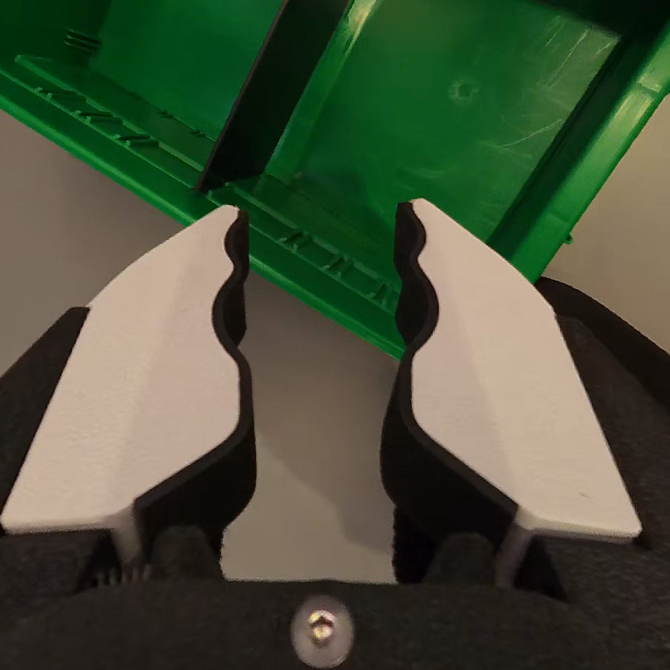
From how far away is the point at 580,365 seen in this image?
85 millimetres

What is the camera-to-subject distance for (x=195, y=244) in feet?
0.351

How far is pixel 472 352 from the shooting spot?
3.42 inches

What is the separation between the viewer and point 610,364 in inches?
3.39

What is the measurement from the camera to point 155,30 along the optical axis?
29.2 centimetres

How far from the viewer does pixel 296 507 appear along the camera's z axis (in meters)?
0.378

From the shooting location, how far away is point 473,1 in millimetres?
249

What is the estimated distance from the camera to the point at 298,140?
0.964 feet
